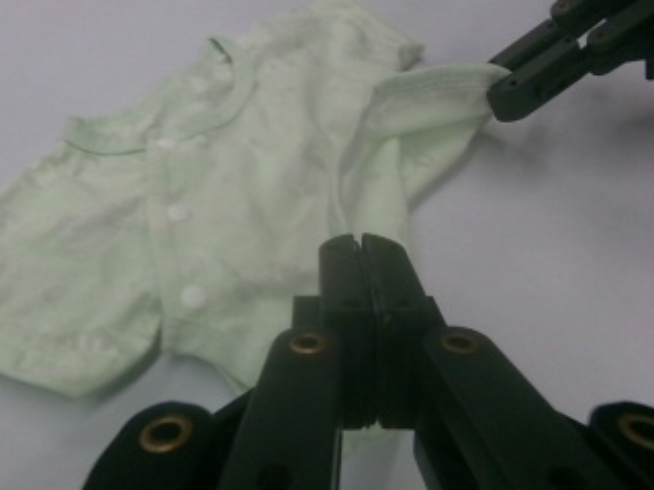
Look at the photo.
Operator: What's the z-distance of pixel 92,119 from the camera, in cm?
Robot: Approximately 21.8 centimetres.
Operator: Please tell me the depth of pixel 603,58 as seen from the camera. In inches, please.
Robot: 7.4 inches.
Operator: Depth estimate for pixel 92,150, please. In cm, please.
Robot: Looks like 20.5 centimetres.
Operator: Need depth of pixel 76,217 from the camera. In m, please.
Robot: Looks like 0.181 metres.
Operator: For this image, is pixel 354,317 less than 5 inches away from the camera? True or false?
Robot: true
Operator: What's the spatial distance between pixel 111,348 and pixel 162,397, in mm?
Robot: Close to 26 millimetres.
